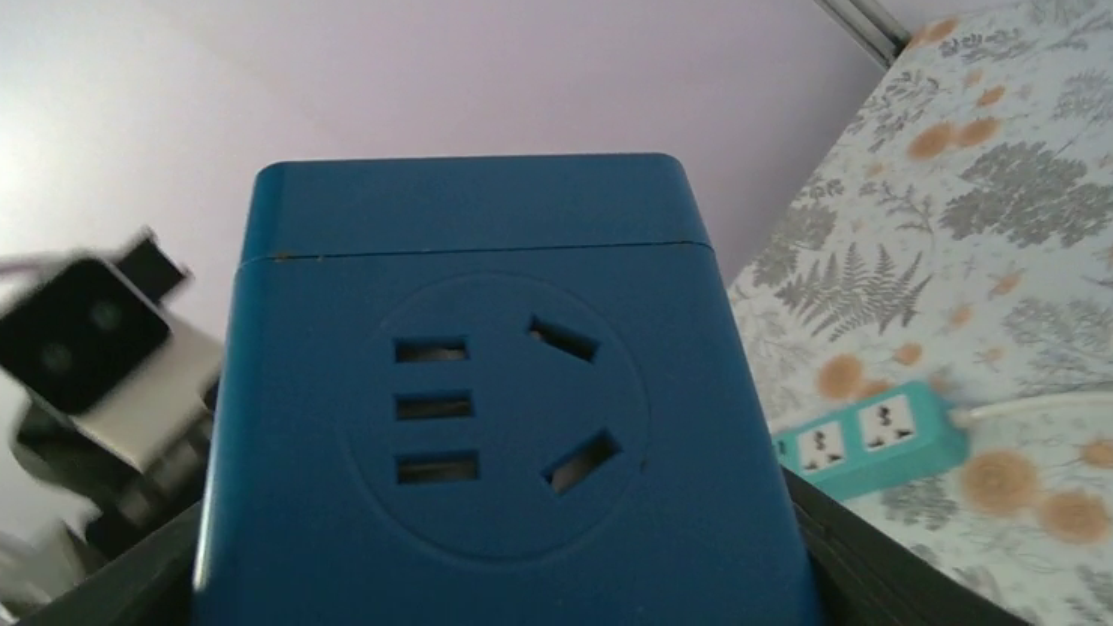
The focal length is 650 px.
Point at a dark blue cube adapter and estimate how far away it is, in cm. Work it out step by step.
Pixel: (492, 456)
Opposite edges: (221, 390), (752, 390)
Apparent size = 752 - 221 = 531 px
Real size ~ 5.4 cm
Depth = focal length * real size / apparent size = 650 * 5.4 / 531 = 6.6 cm
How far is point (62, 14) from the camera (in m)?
0.59
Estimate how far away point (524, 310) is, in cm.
7.0
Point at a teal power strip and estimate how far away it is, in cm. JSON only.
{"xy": [882, 444], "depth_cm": 41.8}
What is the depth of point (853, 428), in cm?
44.4
